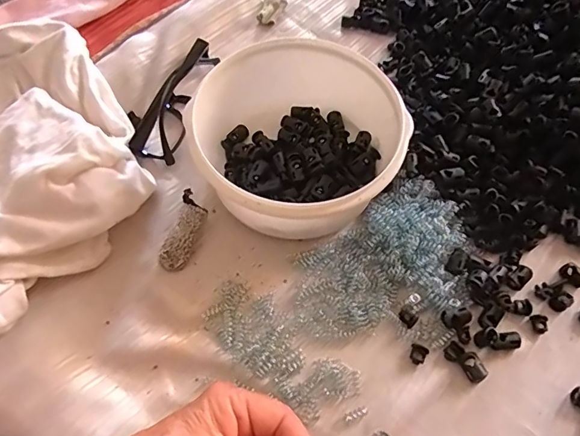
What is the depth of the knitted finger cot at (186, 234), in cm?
35.4
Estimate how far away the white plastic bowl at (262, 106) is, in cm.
35.6
